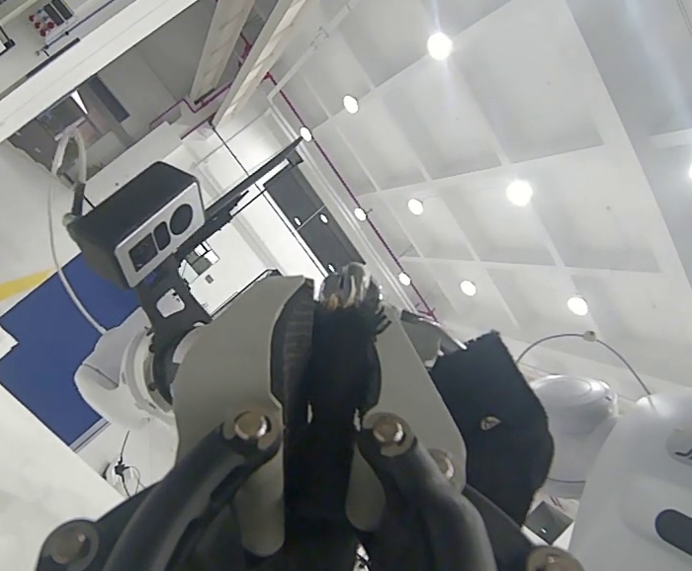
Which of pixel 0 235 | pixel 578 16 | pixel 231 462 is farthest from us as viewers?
pixel 578 16

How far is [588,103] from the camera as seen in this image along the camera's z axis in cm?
371.7

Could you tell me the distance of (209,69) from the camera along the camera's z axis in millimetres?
6843

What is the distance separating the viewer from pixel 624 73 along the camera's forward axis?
340.4 centimetres

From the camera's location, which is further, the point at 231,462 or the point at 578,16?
the point at 578,16

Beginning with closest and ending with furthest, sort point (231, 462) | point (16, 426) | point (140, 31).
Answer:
1. point (231, 462)
2. point (16, 426)
3. point (140, 31)

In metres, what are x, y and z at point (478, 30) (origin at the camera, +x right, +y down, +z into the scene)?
(1.080, -2.083, 4.066)

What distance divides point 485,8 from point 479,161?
4.849 ft

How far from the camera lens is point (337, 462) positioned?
0.366 ft

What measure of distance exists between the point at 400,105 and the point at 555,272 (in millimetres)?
2442

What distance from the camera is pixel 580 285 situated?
16.076ft

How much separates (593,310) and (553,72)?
2393mm

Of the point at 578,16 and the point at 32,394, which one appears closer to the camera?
the point at 32,394

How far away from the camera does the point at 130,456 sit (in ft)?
7.685

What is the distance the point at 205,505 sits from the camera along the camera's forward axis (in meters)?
0.075

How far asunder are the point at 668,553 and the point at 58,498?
584 millimetres

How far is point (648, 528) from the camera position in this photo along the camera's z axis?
354 mm

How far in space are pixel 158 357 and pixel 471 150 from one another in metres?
5.118

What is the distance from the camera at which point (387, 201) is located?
6798mm

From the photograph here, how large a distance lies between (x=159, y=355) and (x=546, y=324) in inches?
234.27

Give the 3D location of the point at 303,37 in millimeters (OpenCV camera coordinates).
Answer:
(-531, -3129, 6075)

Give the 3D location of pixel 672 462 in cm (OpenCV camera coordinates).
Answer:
(24.5, 13.2, 36.1)

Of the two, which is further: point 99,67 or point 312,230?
point 312,230
